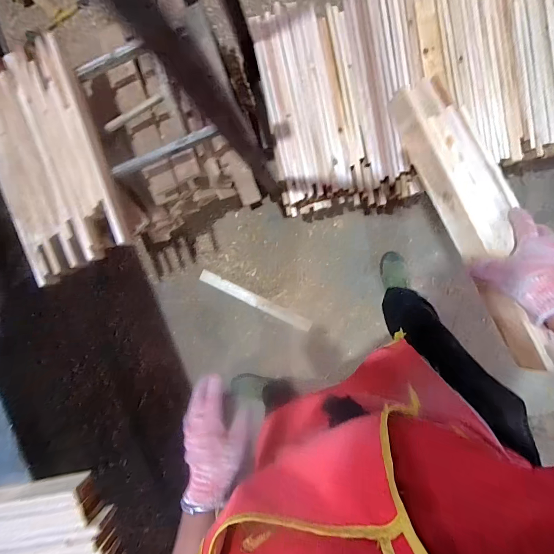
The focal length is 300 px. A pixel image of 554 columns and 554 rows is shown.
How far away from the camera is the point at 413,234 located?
3.987 ft

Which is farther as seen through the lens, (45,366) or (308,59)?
(45,366)

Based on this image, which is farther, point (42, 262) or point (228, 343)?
point (228, 343)

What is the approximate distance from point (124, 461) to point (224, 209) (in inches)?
52.09

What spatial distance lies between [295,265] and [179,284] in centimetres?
52.4

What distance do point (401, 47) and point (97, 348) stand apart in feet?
5.336

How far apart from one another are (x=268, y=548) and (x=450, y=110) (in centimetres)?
64.2

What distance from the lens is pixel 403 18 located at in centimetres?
82.0

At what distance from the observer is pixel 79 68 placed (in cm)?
74.1

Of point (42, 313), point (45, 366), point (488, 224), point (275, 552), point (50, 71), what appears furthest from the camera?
point (45, 366)

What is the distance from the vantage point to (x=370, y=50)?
32.89 inches

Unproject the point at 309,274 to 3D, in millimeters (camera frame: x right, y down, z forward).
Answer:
(136, -10, 1275)

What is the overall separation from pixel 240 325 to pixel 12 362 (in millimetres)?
827

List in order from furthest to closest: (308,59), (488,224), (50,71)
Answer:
(308,59), (50,71), (488,224)

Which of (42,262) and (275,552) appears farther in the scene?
(42,262)

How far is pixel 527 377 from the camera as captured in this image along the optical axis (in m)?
1.262

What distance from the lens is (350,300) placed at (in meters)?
1.270

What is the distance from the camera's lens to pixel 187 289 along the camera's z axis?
4.428 ft

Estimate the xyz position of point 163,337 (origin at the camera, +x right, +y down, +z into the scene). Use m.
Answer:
(-0.595, 0.317, 1.590)

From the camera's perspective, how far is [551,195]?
1187 millimetres

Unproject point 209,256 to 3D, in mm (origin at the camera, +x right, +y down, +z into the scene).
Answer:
(-292, -89, 1309)

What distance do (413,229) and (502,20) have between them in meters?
0.645

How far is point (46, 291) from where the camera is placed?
1106 millimetres
